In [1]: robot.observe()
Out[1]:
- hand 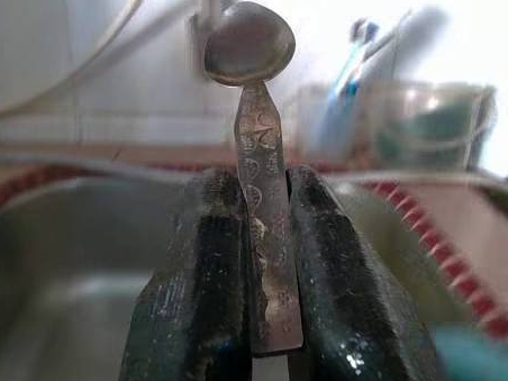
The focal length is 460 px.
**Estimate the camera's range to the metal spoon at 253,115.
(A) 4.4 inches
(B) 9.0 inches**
A

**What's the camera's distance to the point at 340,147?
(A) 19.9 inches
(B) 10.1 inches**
A

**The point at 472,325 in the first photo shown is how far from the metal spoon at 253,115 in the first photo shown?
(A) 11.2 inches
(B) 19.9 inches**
A

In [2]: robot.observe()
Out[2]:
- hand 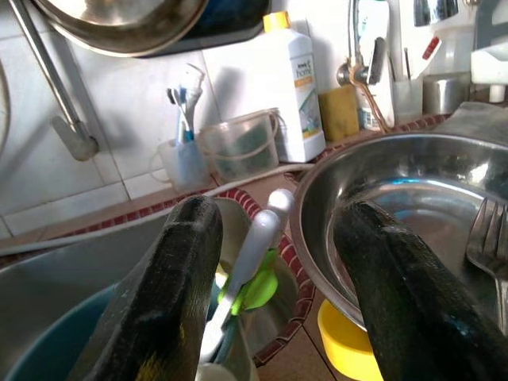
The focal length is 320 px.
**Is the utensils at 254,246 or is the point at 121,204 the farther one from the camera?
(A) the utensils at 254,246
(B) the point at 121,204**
B

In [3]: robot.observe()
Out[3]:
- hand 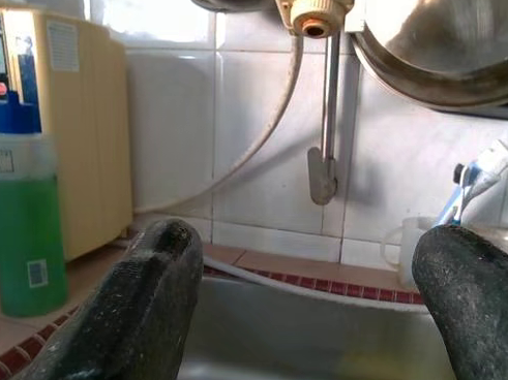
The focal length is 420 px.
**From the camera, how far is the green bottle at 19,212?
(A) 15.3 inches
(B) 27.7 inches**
A

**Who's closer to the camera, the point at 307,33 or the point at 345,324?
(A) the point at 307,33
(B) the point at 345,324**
A

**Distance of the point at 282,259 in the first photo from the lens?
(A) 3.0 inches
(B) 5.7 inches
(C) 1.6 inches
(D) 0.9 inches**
A

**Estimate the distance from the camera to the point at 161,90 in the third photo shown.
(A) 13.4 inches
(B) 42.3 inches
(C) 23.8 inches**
C

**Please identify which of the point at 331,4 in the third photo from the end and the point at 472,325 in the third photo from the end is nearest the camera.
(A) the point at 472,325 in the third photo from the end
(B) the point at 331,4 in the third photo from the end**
A

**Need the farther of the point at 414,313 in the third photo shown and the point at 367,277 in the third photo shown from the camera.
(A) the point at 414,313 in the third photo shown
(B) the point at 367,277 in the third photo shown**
B

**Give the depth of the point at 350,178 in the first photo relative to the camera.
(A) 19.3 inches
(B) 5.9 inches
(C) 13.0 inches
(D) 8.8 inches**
A

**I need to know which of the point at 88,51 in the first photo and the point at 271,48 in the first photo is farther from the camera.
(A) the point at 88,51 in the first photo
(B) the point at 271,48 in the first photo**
A

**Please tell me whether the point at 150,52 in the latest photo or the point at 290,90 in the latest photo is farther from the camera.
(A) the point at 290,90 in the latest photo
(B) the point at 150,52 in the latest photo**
B

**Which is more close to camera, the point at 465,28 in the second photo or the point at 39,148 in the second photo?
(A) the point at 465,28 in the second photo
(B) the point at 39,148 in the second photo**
B

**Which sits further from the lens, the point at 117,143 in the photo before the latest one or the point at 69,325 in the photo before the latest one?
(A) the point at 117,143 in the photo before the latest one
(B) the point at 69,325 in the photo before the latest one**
A

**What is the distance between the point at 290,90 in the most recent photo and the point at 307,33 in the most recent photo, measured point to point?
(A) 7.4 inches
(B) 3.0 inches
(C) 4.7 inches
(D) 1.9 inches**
C

